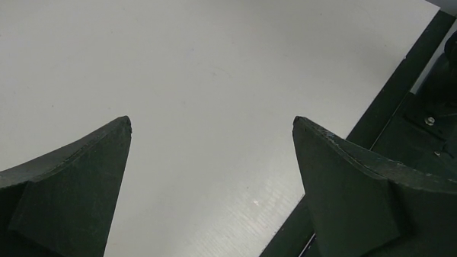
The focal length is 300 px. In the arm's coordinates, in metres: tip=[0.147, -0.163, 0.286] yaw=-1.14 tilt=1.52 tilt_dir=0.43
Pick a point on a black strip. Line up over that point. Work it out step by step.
Black strip: pixel (288, 243)
Going straight down, the gripper lands at: (206, 234)
Offset right in the image: about 0.104 m
Offset up in the image: about -0.009 m
Image right, in the arm's axes = (cos(yaw), sin(yaw)) = (cos(-1.14), sin(-1.14)) = (0.418, -0.909)
Image up, in the arm's axes = (-sin(yaw), cos(yaw)) = (0.909, 0.418)
Move = offset right * image right + offset up * image up = 0.104 * (0.418, -0.909) + (-0.009) * (0.909, 0.418) = (0.035, -0.098) m
Target = tip + move = (0.147, -0.163) + (0.035, -0.098) = (0.182, -0.261) m
Distance to move = sqrt(0.035^2 + (-0.098)^2) = 0.104 m
Lined up before moving (within 0.02 m)? 0.104 >= 0.02, so no
